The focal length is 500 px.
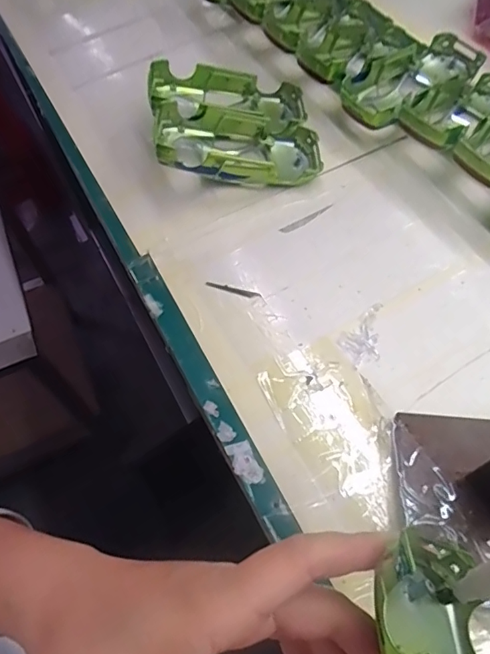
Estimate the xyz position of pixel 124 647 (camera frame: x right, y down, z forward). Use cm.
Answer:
(-3.8, 10.1, 15.8)

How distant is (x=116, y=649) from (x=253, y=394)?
180 millimetres

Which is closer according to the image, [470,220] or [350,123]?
[470,220]

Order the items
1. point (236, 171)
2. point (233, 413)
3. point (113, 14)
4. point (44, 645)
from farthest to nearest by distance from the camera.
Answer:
1. point (113, 14)
2. point (236, 171)
3. point (233, 413)
4. point (44, 645)

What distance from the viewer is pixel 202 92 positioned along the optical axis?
1.436 feet

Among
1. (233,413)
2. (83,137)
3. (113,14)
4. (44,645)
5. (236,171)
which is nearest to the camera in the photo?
(44,645)

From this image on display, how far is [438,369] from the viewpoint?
327mm

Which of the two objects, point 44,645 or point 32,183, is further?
point 32,183

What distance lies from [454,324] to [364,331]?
63 millimetres

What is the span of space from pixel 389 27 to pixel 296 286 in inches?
12.08

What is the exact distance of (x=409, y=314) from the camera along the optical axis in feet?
1.135

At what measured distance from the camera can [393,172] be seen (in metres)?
0.412

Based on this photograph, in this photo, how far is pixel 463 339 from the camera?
33.7cm

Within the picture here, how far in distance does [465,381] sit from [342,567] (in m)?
0.190

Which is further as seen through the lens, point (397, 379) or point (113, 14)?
point (113, 14)

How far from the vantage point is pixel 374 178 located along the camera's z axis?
410 mm

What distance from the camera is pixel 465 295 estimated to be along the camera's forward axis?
0.353 meters

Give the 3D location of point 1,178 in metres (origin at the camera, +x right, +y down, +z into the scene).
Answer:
(-0.662, -0.404, 1.364)

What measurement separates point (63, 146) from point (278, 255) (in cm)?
21.3

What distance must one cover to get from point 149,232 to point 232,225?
6.5 cm

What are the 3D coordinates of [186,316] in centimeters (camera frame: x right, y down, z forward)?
(-4.0, -0.7, 34.9)

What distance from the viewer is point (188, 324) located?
1.139 feet

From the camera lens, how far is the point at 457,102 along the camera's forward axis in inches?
17.24
